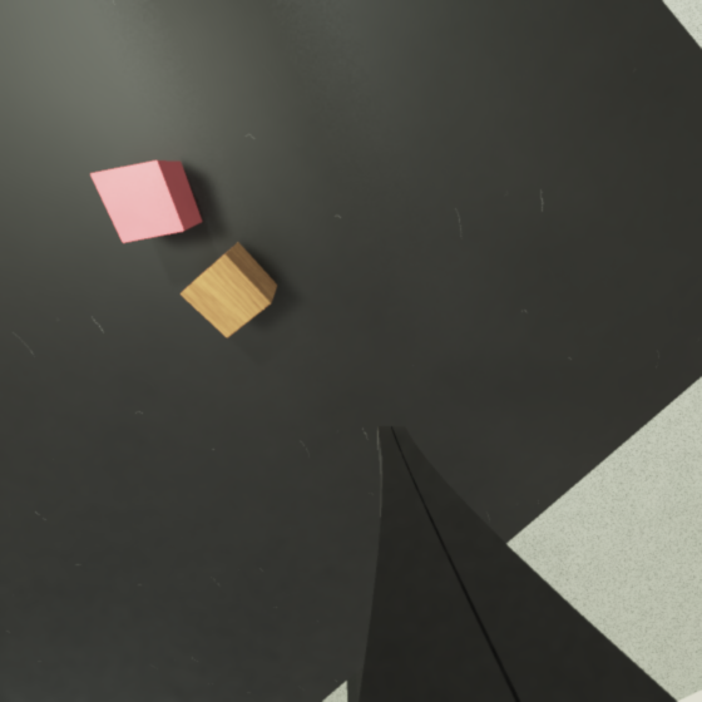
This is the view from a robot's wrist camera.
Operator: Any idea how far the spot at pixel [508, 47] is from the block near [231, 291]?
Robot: 21.8 cm
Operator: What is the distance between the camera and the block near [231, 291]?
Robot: 21.8 cm
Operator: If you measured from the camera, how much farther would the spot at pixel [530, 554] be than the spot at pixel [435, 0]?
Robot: 153.3 cm
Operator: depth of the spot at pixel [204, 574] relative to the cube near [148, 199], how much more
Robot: 22.2 cm
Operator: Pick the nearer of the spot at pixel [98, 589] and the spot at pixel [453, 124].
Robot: the spot at pixel [453, 124]
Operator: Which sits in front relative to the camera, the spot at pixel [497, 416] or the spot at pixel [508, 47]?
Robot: the spot at pixel [508, 47]
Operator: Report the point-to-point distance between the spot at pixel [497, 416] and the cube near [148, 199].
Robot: 32.5 cm
